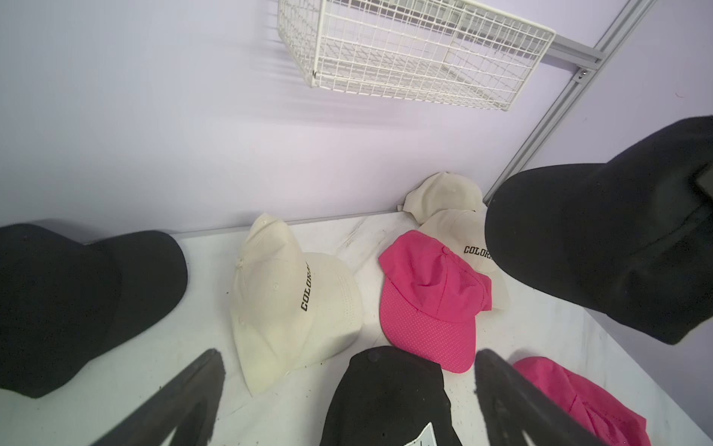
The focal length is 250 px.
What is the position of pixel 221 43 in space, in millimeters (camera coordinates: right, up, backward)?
(-168, 207, -308)

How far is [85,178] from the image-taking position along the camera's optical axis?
0.348 m

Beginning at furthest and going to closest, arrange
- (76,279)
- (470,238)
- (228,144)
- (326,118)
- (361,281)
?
1. (470,238)
2. (361,281)
3. (326,118)
4. (228,144)
5. (76,279)

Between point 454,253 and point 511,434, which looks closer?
point 511,434

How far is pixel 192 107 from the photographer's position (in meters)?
0.342

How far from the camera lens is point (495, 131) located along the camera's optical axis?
632 millimetres

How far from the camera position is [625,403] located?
462 mm

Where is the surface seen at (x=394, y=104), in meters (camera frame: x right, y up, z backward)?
(0.069, 0.205, -0.465)

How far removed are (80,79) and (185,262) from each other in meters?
0.244

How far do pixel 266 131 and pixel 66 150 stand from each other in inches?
9.84

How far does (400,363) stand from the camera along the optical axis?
32.6cm

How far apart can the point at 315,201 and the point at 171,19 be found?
1.127 feet

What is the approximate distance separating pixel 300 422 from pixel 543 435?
330 millimetres

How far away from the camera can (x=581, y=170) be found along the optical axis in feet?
0.819

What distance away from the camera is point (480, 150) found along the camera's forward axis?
66.1cm

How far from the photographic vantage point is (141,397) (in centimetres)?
29.0

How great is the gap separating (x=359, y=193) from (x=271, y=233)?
10.06 inches

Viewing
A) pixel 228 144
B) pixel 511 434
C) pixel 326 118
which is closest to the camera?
pixel 511 434

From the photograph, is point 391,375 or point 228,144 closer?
point 391,375

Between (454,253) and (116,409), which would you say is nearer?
(116,409)

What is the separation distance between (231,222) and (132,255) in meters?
0.158

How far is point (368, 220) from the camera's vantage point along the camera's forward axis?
1.963ft

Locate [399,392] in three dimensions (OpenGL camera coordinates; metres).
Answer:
(0.050, -0.185, -0.300)
